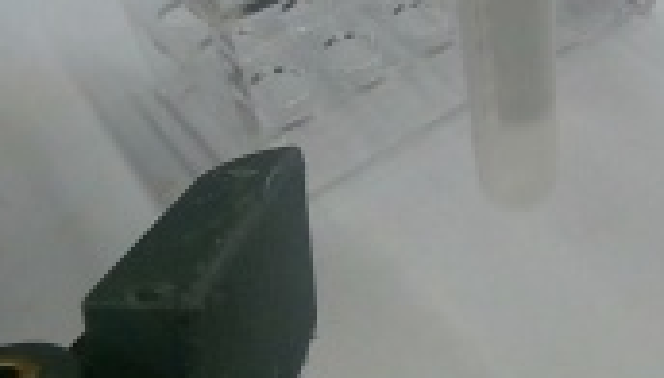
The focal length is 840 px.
> How far into the scene is point (210,275), counting from the camera, in millimeters? Roughly is fine. Reply in plain English.
Approximately 78 mm.
> From point (148,279), how far is point (453,241), in millimeters? Roughly is fine. Reply in plain English.
Best guess: 158 mm.
> From the camera's point of view, which is nearer: point (364,63) or point (86,55)? Reply in plain English.
Closer: point (364,63)
> What is the distance between point (210,264) and point (364,63), measured point to point, in millimeters? Roughly is fine. Reply in plain English.
About 162 mm, straight-line.
> Is it point (272,5) or point (148,279) that's farther from the camera? Reply in plain English.
I'd go with point (272,5).
